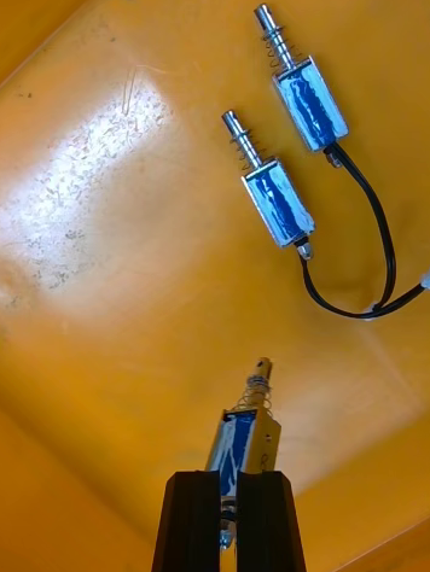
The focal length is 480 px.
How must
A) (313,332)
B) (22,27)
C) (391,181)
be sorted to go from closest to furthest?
(22,27)
(391,181)
(313,332)

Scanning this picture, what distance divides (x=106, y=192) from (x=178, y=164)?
0.030 m

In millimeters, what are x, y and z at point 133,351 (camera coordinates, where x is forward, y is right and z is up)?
(208, -35, -28)

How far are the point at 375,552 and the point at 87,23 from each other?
26.7 centimetres

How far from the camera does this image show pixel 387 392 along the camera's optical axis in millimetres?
209

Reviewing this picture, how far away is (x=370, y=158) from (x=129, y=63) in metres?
0.096

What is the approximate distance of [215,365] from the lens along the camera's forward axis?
20.8 cm

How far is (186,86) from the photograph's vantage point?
171 mm

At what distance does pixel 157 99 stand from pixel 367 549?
233 millimetres

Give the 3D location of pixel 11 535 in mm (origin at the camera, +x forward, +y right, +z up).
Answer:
(196, -81, -100)

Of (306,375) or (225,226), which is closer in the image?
(225,226)

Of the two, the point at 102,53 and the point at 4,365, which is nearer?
the point at 102,53

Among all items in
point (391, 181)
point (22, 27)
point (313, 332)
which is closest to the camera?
point (22, 27)

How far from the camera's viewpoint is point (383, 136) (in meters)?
0.173

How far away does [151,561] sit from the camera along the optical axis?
9.41 inches

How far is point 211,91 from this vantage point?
171mm

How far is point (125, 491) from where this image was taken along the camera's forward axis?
23.3 centimetres

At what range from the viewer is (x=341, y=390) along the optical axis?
0.687 ft

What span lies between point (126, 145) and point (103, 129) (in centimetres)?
1.0

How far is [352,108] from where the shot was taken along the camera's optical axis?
17.0cm

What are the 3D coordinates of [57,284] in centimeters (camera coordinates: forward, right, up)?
(19.9, -6.5, 0.1)

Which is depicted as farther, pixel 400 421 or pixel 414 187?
pixel 400 421

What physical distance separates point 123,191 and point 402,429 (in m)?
0.160
